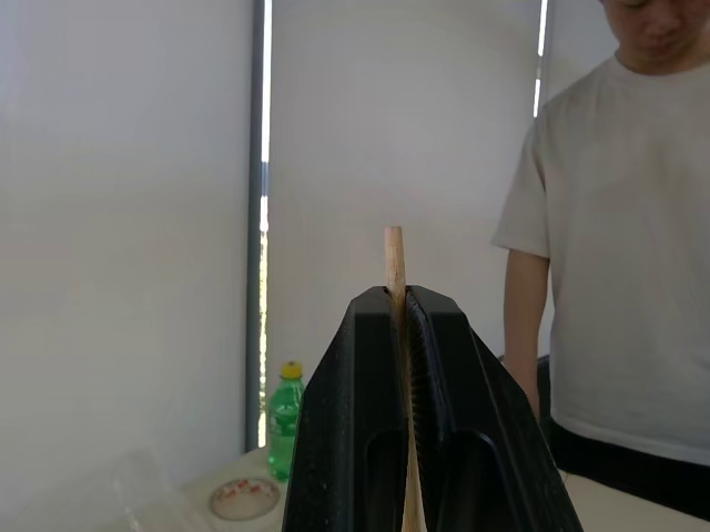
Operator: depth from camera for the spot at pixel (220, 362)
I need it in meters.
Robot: 0.947m.
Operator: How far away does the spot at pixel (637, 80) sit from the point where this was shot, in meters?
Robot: 0.675m from the camera.
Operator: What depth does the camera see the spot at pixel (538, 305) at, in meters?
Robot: Approximately 0.808m.
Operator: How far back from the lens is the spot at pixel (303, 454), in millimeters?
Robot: Estimated at 60mm.
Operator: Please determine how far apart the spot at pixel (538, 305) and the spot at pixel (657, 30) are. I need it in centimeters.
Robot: I'd say 45.6cm.
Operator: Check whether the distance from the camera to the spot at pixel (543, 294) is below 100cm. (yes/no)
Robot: Yes.
